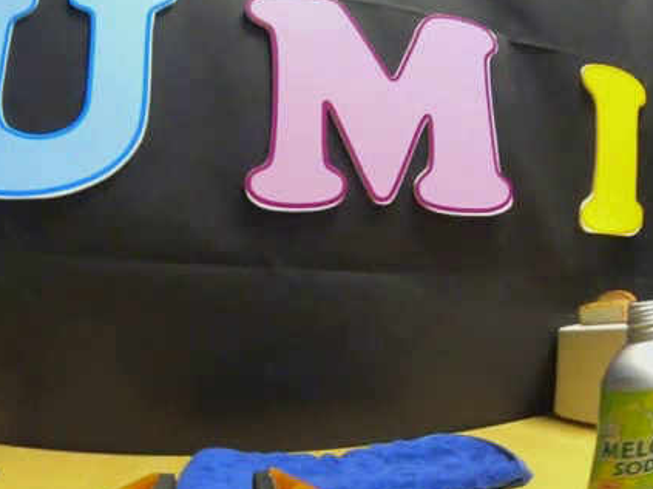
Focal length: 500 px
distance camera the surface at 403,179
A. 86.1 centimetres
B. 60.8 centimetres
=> B
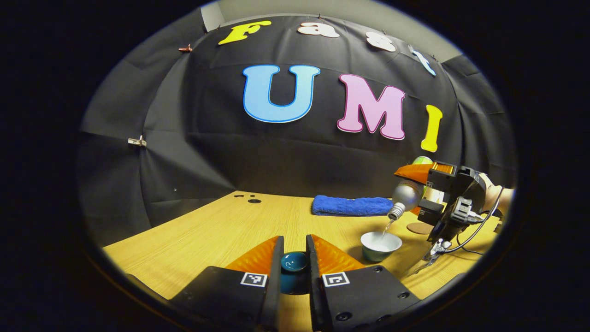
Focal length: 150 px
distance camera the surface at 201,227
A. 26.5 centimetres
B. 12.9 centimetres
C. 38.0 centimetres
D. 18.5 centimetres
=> A
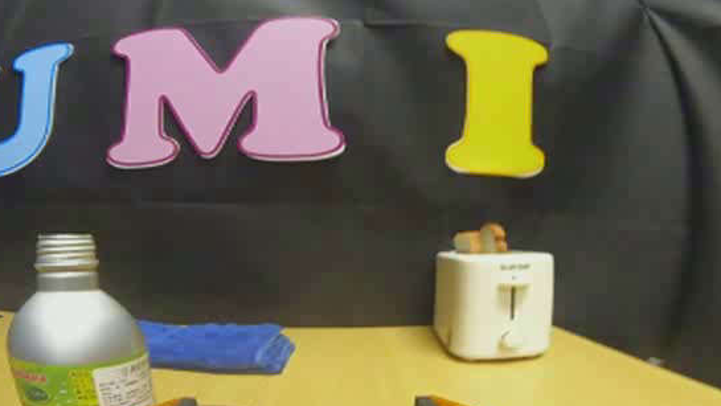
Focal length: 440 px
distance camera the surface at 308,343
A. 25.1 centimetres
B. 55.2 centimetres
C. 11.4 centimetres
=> B
